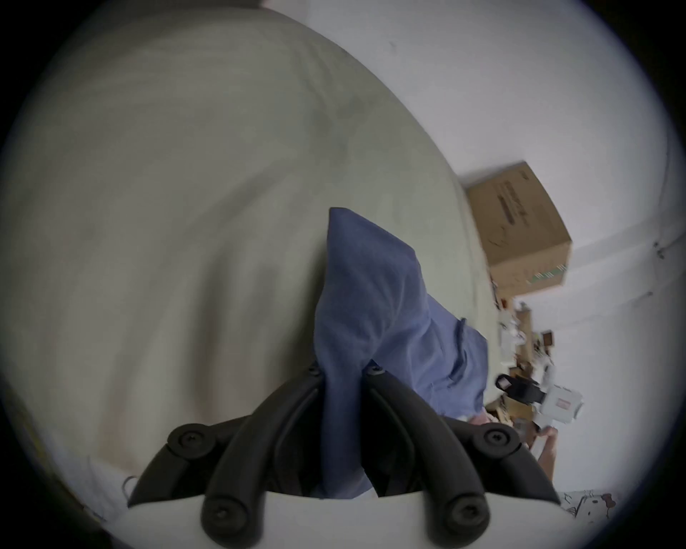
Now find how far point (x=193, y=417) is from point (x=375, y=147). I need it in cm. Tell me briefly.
The distance from point (x=375, y=147) to point (x=193, y=417) is 38.3 centimeters.

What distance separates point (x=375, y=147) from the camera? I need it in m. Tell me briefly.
From the viewpoint of this photo, point (x=375, y=147) is 0.290 meters away.

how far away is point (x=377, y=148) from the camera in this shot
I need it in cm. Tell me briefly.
The distance from the camera to point (x=377, y=148) is 29.6 centimeters.

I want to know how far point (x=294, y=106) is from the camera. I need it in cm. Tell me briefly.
The range from the camera to point (x=294, y=106) is 18.5 centimeters.

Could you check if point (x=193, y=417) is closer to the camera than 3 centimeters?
Nope

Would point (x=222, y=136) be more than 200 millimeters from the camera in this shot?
Nope

